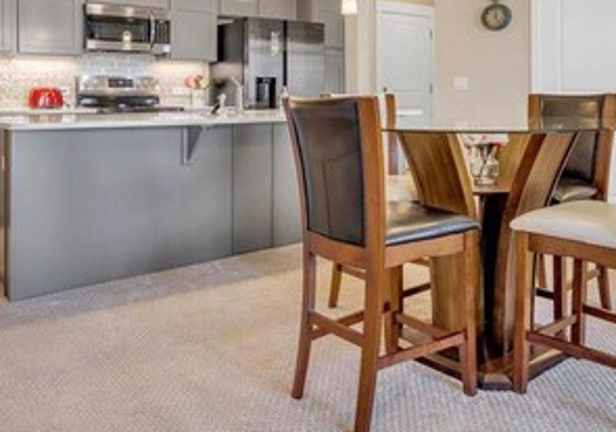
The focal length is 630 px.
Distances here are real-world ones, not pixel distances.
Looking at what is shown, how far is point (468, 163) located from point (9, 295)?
2.33 m

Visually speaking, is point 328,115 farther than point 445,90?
No

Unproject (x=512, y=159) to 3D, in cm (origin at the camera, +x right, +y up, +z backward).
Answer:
(74, 21, -220)

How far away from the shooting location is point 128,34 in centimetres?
576

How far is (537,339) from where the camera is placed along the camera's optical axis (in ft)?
6.77

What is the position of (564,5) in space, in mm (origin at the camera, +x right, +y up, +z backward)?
(1989, 1628, -4544)

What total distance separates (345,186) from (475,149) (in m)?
0.68

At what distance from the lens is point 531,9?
188 inches

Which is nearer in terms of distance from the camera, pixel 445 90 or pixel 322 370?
pixel 322 370

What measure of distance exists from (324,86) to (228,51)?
45.7 inches

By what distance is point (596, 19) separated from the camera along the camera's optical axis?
172 inches

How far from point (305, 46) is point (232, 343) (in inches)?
178

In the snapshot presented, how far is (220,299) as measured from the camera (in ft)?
10.6

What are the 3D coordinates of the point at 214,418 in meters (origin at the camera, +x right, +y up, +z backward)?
(-0.28, -0.61, -2.11)

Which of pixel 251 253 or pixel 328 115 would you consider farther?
pixel 251 253

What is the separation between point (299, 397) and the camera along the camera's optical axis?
220 centimetres

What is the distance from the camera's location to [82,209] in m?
3.42

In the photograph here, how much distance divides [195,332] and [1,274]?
136 cm

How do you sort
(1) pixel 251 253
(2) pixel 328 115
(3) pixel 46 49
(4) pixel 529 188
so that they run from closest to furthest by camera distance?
(2) pixel 328 115
(4) pixel 529 188
(1) pixel 251 253
(3) pixel 46 49

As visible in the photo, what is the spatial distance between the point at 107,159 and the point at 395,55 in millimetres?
4982

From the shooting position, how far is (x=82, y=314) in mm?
3096

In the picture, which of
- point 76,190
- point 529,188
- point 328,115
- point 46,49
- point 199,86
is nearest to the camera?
point 328,115

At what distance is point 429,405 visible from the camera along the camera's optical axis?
2111 millimetres
